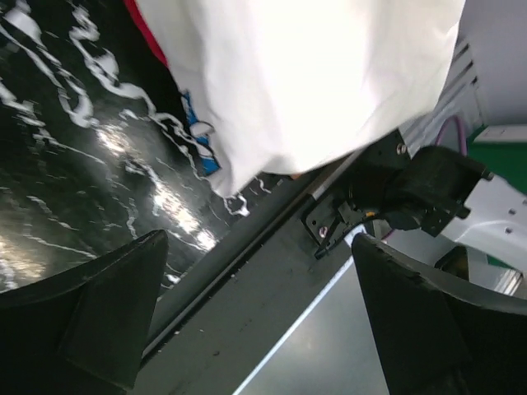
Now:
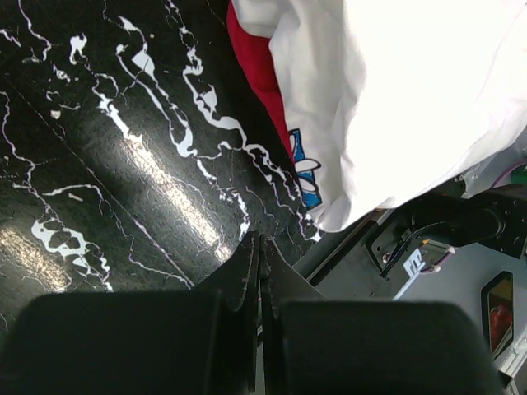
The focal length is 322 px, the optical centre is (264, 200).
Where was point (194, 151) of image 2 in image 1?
[94, 121]
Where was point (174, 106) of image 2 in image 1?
[66, 73]
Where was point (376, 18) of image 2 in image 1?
out of view
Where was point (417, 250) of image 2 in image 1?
[360, 224]
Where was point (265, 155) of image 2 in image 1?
[177, 125]
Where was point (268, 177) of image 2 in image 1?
[182, 148]
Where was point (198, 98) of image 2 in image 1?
[94, 64]
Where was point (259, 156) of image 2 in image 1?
[170, 126]
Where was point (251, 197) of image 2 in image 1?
[165, 170]
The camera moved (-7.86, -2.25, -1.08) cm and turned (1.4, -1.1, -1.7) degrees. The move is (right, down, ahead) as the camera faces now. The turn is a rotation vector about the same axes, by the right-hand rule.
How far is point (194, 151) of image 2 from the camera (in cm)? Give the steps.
Match in image 1: (94, 121)
Lens distortion: small
With the camera's turn undone = (94, 121) rotated by (-1.4, 1.1, 1.7) degrees = (105, 125)
Disparity in x = 105 - 194 = -89 px
Pixels from centre = 105 - 264 = -159 px
Depth = (focal length · move right - pixels from centre · move ahead) / disparity = (322 · (-7.86) - (-159) · (-1.08)) / (-89) = (-2530.92 - 171.72) / (-89) = -2702.64 / (-89) = 30.4 cm
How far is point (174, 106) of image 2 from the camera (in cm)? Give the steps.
Match in image 1: (66, 73)
Lens distortion: small
With the camera's turn undone = (66, 73) rotated by (-1.4, 1.1, 1.7) degrees = (80, 78)
Disparity in x = 80 - 174 = -94 px
Pixels from centre = 80 - 264 = -184 px
Depth = (focal length · move right - pixels from centre · move ahead) / disparity = (322 · (-7.86) - (-184) · (-1.08)) / (-94) = (-2530.92 - 198.72) / (-94) = -2729.64 / (-94) = 29.0 cm
